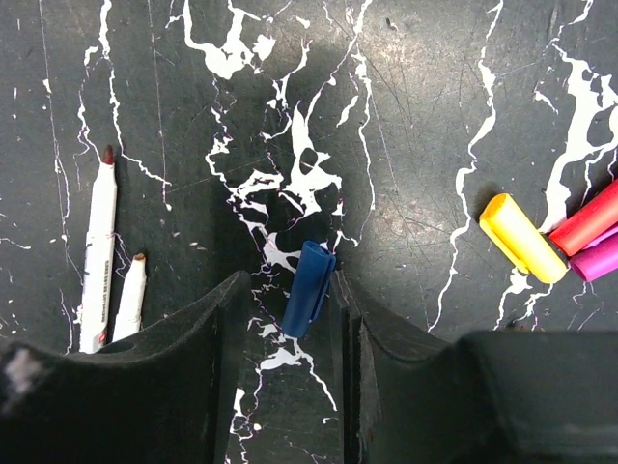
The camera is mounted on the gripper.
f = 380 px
### If this photo were flipped left-to-right, would the yellow cap near (503, 221) be to the left or right of the blue cap near (316, 265)?
A. right
B. left
B

### In a horizontally mirrored copy of this shot, the yellow cap near (503, 221) sits on which side of the blue cap near (316, 265), right or left?
A. left
B. right
A

